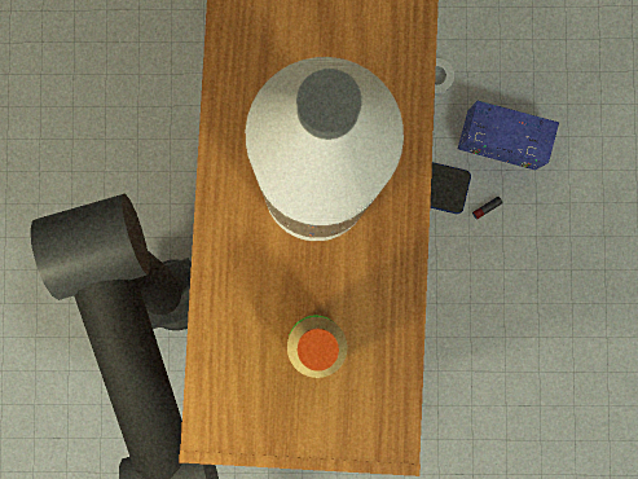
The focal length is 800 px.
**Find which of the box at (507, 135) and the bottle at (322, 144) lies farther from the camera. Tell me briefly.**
That's the box.

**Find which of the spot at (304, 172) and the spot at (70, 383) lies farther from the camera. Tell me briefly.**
That's the spot at (70, 383).

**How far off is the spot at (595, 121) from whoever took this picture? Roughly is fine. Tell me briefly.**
I'd say 1.3 m.

